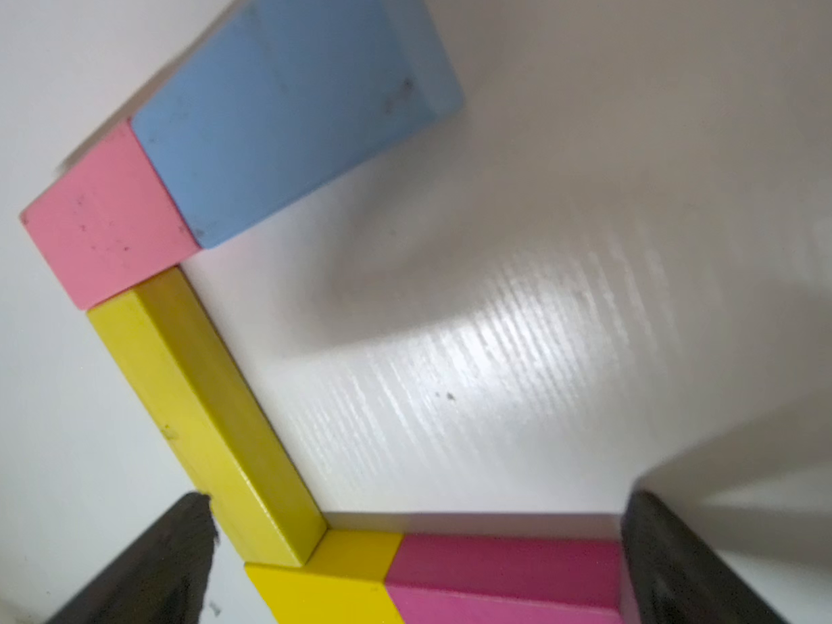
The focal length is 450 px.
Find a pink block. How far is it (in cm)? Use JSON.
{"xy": [107, 230], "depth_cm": 10.6}
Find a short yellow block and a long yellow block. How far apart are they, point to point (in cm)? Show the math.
Short yellow block: at (328, 599), depth ≈ 13.3 cm
Long yellow block: at (153, 326), depth ≈ 11.8 cm
Gap in the image plane ≈ 8.7 cm
Depth gap = 13.3 - 11.8 = 1.5 cm
Straight-line distance = sqrt(gap in the image plane^2 + depth gap^2) = sqrt(8.7^2 + 1.5^2) = 8.8 cm
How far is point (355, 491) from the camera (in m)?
0.130
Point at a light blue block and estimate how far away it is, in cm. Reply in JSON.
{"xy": [320, 78], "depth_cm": 7.2}
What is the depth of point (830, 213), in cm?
6.5
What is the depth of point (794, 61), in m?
0.060
